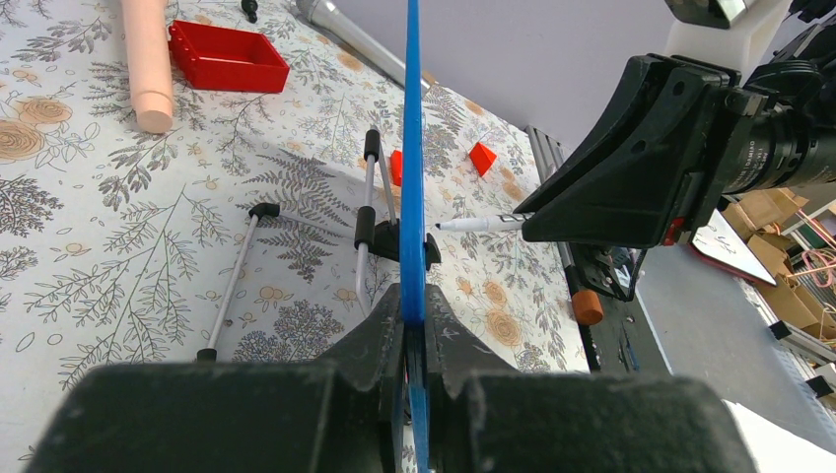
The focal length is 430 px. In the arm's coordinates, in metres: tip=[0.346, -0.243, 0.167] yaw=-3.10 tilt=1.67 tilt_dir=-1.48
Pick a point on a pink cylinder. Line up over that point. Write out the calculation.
Pink cylinder: pixel (149, 101)
Spot straight below the gripper: (290, 448)
Offset right in the picture ~ -0.173 m
Offset up in the picture ~ 0.222 m
Picture right, in the arm's axes = (cos(yaw), sin(yaw)) = (cos(-3.10), sin(-3.10)) = (-0.999, -0.042)
Picture up, in the arm's axes = (-sin(yaw), cos(yaw)) = (0.042, -0.999)
Move = offset right * picture right + offset up * picture up = -0.173 * (-0.999, -0.042) + 0.222 * (0.042, -0.999) = (0.182, -0.215) m
New position = tip + move = (0.346, -0.243) + (0.182, -0.215) = (0.528, -0.458) m
Distance to move = sqrt(0.182**2 + (-0.215)**2) = 0.282 m
Lined up before moving (within 0.02 m)? 0.282 >= 0.02, so no
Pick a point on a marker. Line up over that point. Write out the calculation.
Marker: pixel (503, 222)
Spot straight below the gripper: (290, 448)
Offset right in the picture ~ 0.070 m
Offset up in the picture ~ 0.097 m
Picture right, in the arm's axes = (cos(yaw), sin(yaw)) = (cos(-3.10), sin(-3.10)) = (-0.999, -0.042)
Picture up, in the arm's axes = (-sin(yaw), cos(yaw)) = (0.042, -0.999)
Move = offset right * picture right + offset up * picture up = 0.070 * (-0.999, -0.042) + 0.097 * (0.042, -0.999) = (-0.066, -0.100) m
New position = tip + move = (0.346, -0.243) + (-0.066, -0.100) = (0.280, -0.343) m
Distance to move = sqrt((-0.066)**2 + (-0.100)**2) = 0.120 m
Lined up before moving (within 0.02 m)? 0.120 >= 0.02, so no
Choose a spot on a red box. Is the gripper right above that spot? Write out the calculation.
Red box: pixel (231, 63)
Spot straight below the gripper: (290, 448)
Offset right in the picture ~ -0.143 m
Offset up in the picture ~ 0.322 m
Picture right, in the arm's axes = (cos(yaw), sin(yaw)) = (cos(-3.10), sin(-3.10)) = (-0.999, -0.042)
Picture up, in the arm's axes = (-sin(yaw), cos(yaw)) = (0.042, -0.999)
Move = offset right * picture right + offset up * picture up = -0.143 * (-0.999, -0.042) + 0.322 * (0.042, -0.999) = (0.156, -0.316) m
New position = tip + move = (0.346, -0.243) + (0.156, -0.316) = (0.502, -0.559) m
Distance to move = sqrt(0.156**2 + (-0.316)**2) = 0.352 m
Lined up (within 0.02 m)? 0.352 >= 0.02, so no
